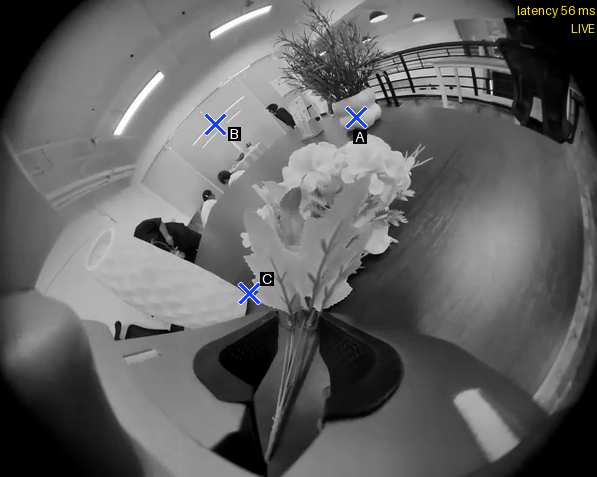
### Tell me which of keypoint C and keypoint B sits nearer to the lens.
keypoint C

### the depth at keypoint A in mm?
about 232 millimeters

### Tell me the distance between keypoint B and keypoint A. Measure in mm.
about 3578 millimeters

